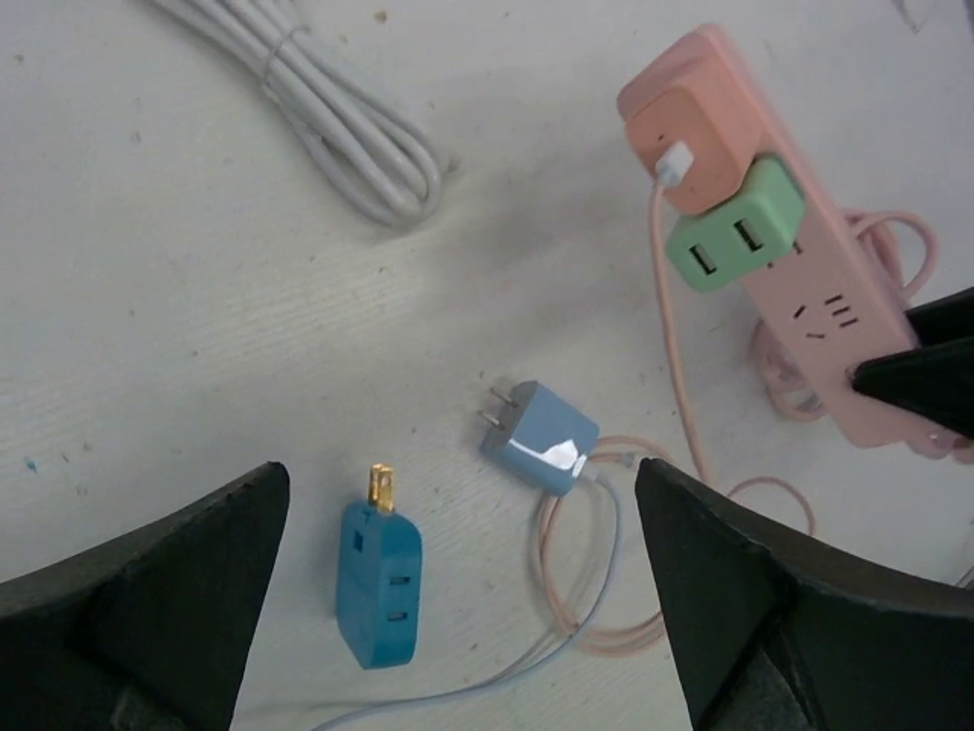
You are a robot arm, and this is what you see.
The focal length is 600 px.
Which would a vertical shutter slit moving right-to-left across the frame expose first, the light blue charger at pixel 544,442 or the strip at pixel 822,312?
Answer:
The strip
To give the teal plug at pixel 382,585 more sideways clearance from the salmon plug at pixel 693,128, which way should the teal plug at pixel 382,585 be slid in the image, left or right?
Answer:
Left
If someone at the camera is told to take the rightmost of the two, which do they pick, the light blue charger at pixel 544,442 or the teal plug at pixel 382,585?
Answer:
The light blue charger
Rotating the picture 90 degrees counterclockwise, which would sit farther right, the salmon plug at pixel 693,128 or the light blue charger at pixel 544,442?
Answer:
The light blue charger
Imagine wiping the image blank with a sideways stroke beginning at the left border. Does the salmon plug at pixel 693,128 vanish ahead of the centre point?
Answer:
No
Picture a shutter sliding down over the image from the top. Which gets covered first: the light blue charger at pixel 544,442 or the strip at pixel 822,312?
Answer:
The strip
